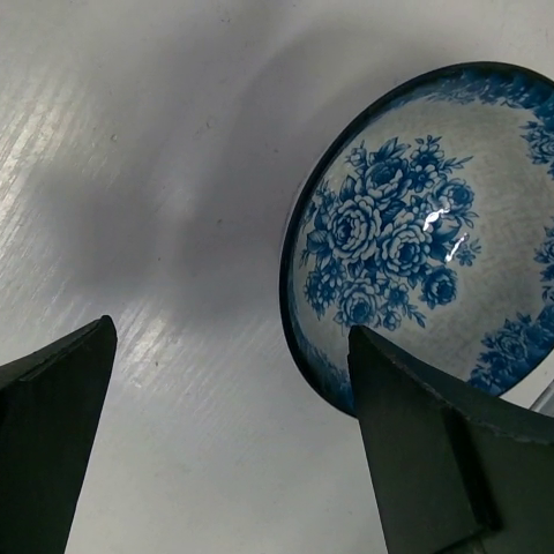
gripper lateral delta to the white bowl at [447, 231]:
9 centimeters right
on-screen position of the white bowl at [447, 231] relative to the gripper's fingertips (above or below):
above
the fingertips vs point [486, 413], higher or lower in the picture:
higher
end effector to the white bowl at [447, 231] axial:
5 centimeters
